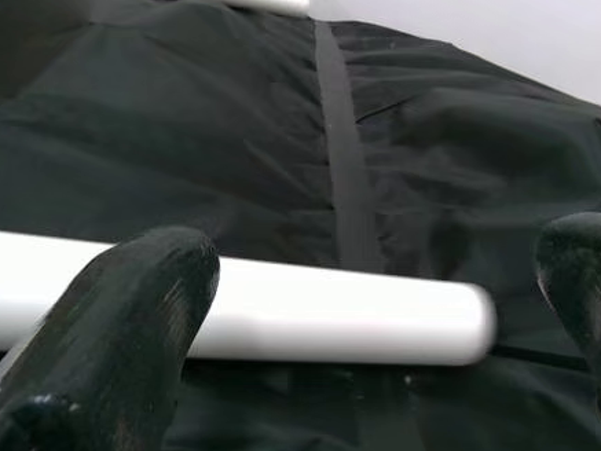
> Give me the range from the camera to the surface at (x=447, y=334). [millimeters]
169mm.
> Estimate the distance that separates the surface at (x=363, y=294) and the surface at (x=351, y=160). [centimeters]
12.8cm.
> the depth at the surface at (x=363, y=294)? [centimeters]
16.8cm.
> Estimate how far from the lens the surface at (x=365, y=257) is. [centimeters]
21.5cm.
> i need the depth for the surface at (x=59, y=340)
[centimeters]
6.4cm.
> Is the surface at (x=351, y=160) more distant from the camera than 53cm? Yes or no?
No.
